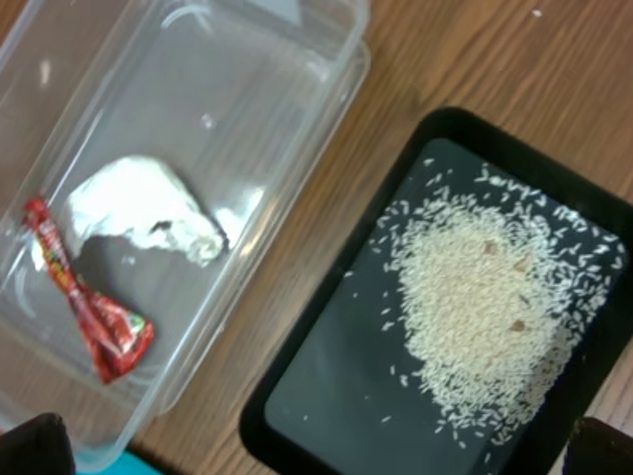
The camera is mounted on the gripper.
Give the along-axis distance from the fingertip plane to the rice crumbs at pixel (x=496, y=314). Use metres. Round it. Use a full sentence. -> Depth-wise, along the approach, the rice crumbs at pixel (x=496, y=314) lies in front of the fingers by 0.25 metres.
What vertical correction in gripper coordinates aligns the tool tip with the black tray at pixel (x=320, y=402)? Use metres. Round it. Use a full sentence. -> The up/down move of the end effector in its own frame that lines it up with the black tray at pixel (x=320, y=402) is 0.19 metres down.
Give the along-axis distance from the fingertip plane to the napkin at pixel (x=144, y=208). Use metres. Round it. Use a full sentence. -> Depth-wise, along the approach, the napkin at pixel (x=144, y=208) lies in front of the fingers by 0.27 metres.
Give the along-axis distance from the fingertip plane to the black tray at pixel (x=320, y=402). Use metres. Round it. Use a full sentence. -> Depth-wise, along the approach, the black tray at pixel (x=320, y=402) lies in front of the fingers by 0.23 metres.
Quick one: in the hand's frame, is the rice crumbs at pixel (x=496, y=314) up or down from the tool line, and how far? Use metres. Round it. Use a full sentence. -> For the arm to point straight at the rice crumbs at pixel (x=496, y=314), its up/down shift in the gripper's frame is 0.12 metres down.
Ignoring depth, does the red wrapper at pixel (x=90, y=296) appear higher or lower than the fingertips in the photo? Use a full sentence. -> The red wrapper at pixel (x=90, y=296) is higher in the photo.
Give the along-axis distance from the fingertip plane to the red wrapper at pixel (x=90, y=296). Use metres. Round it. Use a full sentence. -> Depth-wise, along the approach, the red wrapper at pixel (x=90, y=296) lies in front of the fingers by 0.25 metres.
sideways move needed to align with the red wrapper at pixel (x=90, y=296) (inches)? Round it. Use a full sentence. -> Laterally, the red wrapper at pixel (x=90, y=296) lies away from the gripper tips by 6 inches to the left.
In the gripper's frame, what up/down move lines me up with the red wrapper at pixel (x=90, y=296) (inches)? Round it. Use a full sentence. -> The up/down offset of the red wrapper at pixel (x=90, y=296) from the tool axis, in the tool frame, is 4 inches down.
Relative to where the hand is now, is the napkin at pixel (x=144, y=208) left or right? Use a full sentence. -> In this image, the napkin at pixel (x=144, y=208) sits on the gripper's left.
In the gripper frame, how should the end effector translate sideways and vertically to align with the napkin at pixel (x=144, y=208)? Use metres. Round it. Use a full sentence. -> Aligning the claw with the napkin at pixel (x=144, y=208) in the end effector's frame takes 0.12 metres to the left and 0.05 metres down.
